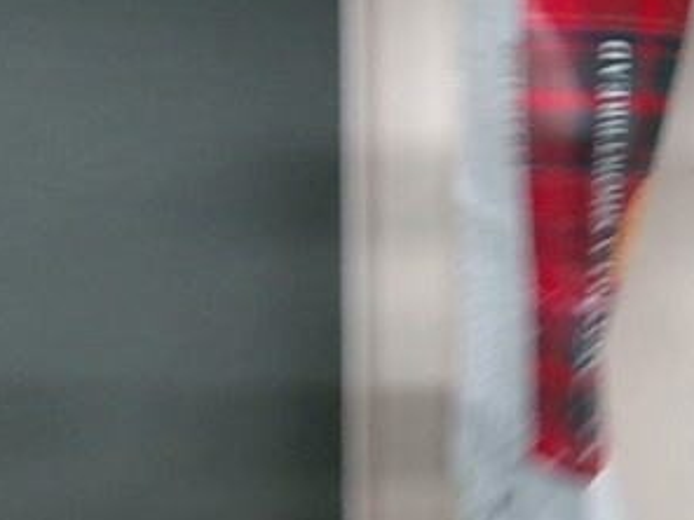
- How far is the box at [575, 275] from where the picture was taken (cm)?
- 19.0 cm
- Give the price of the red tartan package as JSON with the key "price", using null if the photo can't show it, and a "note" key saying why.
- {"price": null, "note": "can't tell from the photo"}
- If I drew a straight line from the box at [575, 275] to the spot at [240, 500], how long would it be (cm)?
- 17.3 cm
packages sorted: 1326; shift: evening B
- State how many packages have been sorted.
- 1326 packages
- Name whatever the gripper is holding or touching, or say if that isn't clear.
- Not clear from this view
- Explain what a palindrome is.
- A palindrome is a word or phrase that reads the same forwards and backwards.
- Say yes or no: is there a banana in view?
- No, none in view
